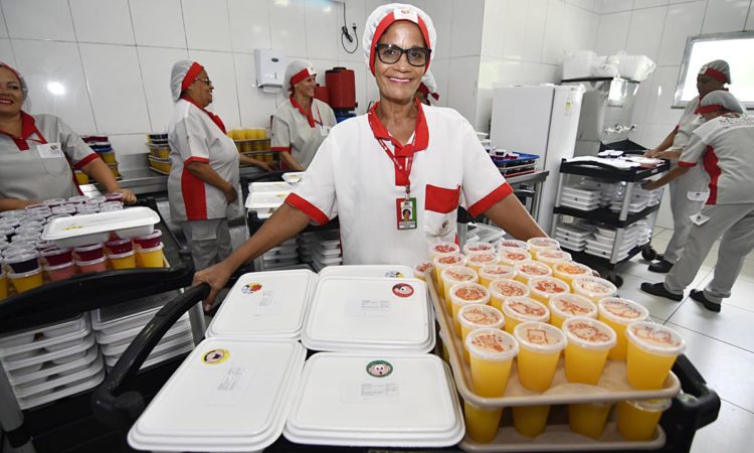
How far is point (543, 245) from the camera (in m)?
1.219
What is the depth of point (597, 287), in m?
0.936
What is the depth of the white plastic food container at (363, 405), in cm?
74.2
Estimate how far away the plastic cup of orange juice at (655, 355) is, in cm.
68.0
